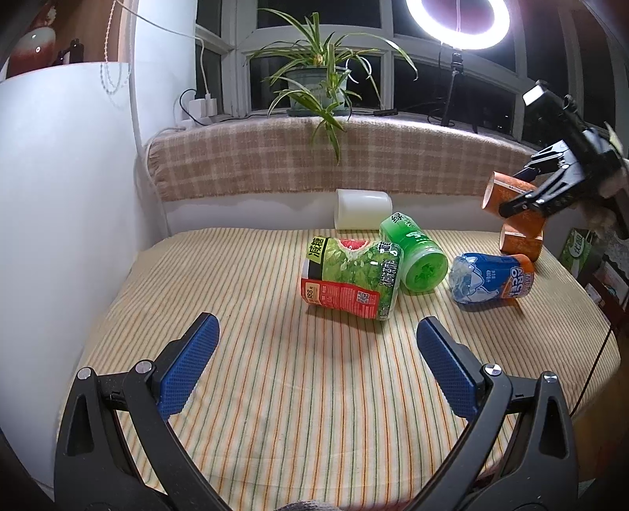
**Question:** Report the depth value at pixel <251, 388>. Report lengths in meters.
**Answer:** 0.188 meters

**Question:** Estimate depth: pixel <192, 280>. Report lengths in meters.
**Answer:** 0.311 meters

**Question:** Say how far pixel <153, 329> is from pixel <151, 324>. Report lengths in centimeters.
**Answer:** 1.0 centimeters

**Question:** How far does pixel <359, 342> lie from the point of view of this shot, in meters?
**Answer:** 0.233 meters

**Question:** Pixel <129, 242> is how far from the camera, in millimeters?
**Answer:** 359 millimeters

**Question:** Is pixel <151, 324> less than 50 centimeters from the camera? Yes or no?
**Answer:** yes

